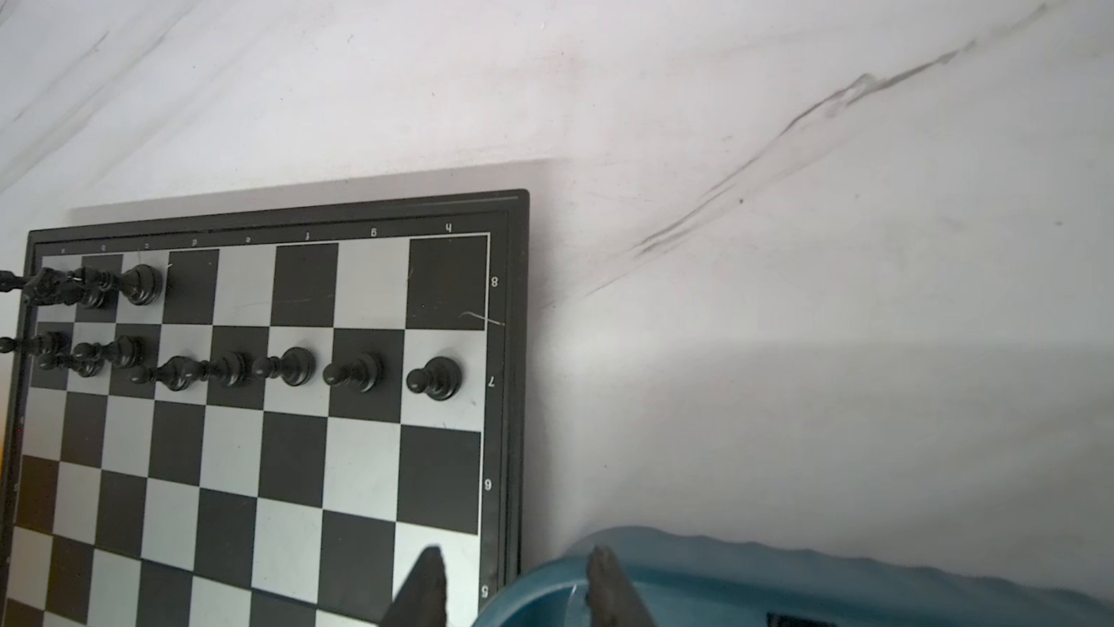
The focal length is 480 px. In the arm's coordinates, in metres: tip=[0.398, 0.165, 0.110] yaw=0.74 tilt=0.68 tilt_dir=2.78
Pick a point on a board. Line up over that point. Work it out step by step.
Board: at (290, 474)
Where the gripper would land: (592, 473)
Error right in the image ≈ -0.128 m
Error up in the image ≈ -0.005 m
Image right, in the arm's axes = (cos(yaw), sin(yaw)) = (cos(0.74), sin(0.74)) = (0.738, 0.674)
Image up, in the arm's axes = (-sin(yaw), cos(yaw)) = (-0.674, 0.738)
Move = error right * image right + error up * image up = -0.128 * (0.738, 0.674) + (-0.005) * (-0.674, 0.738) = (-0.091, -0.090) m
Goal = tip + move = (0.398, 0.165) + (-0.091, -0.090) = (0.307, 0.075) m
Length of the move = sqrt((-0.091)^2 + (-0.090)^2) = 0.128 m
Lined up before the move (within 0.02 m)? 0.128 >= 0.02, so no
